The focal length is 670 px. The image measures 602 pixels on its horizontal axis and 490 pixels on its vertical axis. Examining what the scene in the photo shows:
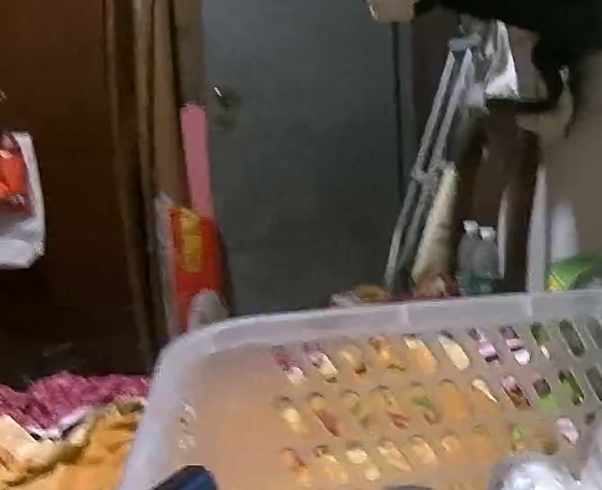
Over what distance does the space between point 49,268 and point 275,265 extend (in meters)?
0.894

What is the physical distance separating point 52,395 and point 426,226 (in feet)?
3.691

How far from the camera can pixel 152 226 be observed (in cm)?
245.4

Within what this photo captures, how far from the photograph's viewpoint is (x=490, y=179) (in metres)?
1.677

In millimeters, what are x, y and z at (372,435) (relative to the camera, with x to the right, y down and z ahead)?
(34, 93, 320)

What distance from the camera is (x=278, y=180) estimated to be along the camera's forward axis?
262.3cm

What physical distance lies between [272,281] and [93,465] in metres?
1.749

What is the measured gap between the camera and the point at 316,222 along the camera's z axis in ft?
8.745

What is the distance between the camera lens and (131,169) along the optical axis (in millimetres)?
2383

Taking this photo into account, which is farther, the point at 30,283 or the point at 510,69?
the point at 30,283

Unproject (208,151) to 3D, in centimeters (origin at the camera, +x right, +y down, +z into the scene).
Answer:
(-36.2, -36.0, 256.6)

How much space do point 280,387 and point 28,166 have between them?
2048 mm

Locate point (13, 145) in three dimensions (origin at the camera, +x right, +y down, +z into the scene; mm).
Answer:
(-975, -350, 2103)

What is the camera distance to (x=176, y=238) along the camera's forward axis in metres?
2.456

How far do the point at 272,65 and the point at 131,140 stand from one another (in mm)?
604

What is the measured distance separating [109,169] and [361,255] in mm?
1066

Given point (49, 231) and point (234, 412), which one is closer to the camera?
point (234, 412)

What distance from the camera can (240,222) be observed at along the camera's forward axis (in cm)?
262.7

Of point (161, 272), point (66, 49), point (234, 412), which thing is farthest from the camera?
point (161, 272)

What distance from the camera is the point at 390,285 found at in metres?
1.879

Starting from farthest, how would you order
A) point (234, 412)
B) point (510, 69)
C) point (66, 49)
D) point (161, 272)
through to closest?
1. point (161, 272)
2. point (66, 49)
3. point (510, 69)
4. point (234, 412)

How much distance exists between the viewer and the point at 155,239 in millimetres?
2451

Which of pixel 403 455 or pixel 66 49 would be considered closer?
pixel 403 455
